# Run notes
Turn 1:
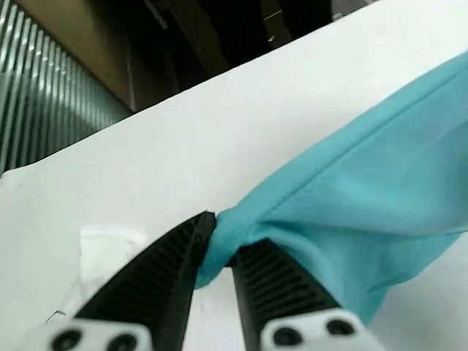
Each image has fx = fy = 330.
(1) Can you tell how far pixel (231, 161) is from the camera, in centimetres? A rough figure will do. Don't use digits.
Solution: forty-six centimetres
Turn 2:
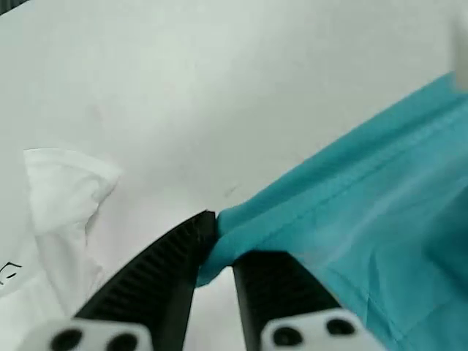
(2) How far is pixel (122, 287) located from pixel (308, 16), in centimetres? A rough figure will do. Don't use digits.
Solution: twenty-nine centimetres
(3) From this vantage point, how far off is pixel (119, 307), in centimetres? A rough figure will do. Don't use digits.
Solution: eight centimetres
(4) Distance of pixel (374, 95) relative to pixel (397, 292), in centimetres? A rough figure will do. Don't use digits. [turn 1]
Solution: twenty-five centimetres
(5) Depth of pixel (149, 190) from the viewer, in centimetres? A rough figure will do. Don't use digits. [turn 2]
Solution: thirty-two centimetres
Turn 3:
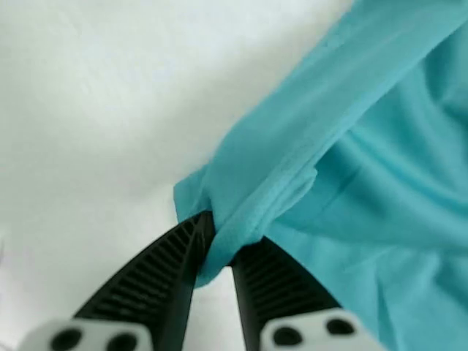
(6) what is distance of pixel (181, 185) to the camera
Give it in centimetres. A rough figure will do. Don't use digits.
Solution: eighteen centimetres
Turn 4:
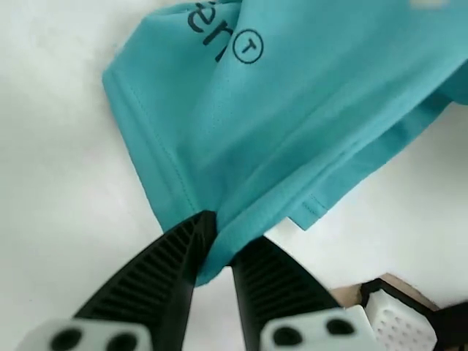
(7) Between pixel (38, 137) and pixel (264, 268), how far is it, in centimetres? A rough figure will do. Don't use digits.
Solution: seventeen centimetres
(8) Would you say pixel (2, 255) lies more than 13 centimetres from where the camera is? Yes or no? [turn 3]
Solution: yes
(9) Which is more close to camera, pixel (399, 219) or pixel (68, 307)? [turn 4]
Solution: pixel (399, 219)
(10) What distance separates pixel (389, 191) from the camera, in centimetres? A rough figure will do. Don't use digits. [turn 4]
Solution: twenty-one centimetres
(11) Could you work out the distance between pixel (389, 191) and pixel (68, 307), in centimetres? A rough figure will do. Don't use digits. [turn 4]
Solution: twenty-five centimetres
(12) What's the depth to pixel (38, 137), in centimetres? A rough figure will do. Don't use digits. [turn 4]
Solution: twenty centimetres
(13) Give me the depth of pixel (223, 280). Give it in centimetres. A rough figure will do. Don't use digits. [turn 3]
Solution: nineteen centimetres
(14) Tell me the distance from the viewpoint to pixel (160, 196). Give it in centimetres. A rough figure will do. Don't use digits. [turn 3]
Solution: eighteen centimetres
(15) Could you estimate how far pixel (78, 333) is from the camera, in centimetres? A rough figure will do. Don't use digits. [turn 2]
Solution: seven centimetres
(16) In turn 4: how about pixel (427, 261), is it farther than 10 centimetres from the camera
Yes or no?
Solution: yes
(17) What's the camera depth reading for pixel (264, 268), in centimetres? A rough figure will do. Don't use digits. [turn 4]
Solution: ten centimetres
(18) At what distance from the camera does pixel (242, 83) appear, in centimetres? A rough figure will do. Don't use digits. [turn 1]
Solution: fifty-three centimetres
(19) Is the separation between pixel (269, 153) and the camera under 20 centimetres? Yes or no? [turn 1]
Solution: no
